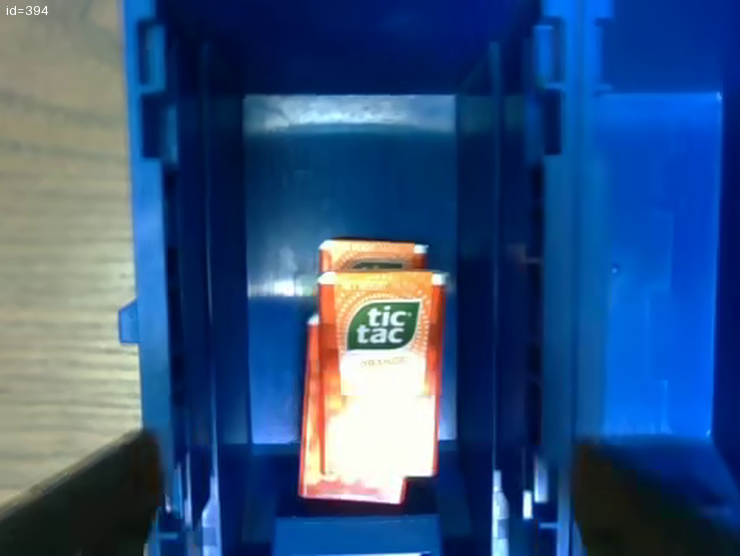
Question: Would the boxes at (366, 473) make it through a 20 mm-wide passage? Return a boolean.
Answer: False

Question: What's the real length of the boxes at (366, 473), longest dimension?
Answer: 64 mm.

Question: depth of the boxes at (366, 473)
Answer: 159 mm.

